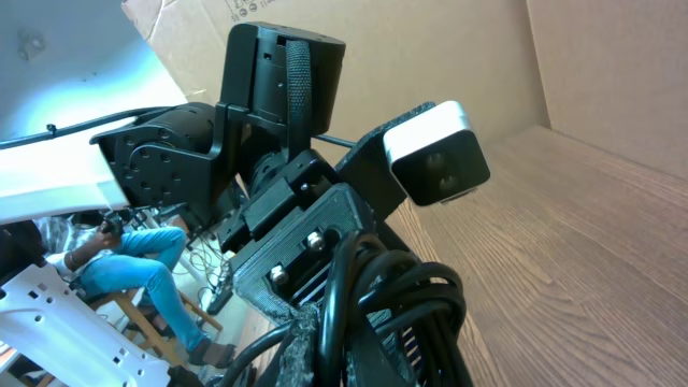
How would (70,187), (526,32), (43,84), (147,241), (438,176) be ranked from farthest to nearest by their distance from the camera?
(43,84) > (147,241) > (526,32) > (70,187) > (438,176)

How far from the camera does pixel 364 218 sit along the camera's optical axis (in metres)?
0.139

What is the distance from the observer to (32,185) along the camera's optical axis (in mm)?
251

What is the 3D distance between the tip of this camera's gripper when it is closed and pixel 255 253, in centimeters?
6.3

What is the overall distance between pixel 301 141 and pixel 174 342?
6.568 ft

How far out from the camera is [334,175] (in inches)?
6.59

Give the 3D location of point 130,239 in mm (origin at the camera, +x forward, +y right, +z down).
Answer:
(1877, -1141, 259)

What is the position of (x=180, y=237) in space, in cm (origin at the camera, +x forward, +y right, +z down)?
(201.3, -93.3, 26.5)

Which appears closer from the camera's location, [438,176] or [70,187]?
[438,176]

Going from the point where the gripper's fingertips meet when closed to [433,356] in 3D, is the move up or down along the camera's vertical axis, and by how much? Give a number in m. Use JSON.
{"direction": "down", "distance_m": 0.022}

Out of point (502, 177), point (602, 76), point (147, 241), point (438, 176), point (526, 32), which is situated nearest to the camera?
point (438, 176)

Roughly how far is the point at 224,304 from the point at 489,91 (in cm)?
231.4

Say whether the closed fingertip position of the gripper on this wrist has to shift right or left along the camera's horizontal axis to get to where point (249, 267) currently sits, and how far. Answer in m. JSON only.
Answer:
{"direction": "left", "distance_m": 0.037}

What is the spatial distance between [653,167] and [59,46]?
4.101 meters

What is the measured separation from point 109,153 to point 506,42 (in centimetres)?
86.2

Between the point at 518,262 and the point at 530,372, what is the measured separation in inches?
7.11

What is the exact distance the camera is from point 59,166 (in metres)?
0.241

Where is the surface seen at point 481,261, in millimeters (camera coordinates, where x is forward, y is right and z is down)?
(573, 230, 116)

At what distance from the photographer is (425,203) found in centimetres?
18.5

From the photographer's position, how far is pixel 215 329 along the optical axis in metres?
2.254

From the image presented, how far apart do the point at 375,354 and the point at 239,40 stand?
19.8cm

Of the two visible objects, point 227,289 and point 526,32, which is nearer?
point 526,32

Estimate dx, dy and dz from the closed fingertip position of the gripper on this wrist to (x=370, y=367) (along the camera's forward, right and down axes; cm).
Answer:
(-3.5, 0.5, -0.4)

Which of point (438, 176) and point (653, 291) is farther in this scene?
point (653, 291)

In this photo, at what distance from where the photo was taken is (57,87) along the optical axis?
3189mm

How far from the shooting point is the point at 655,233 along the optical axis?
0.470 metres

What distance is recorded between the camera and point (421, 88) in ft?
2.774
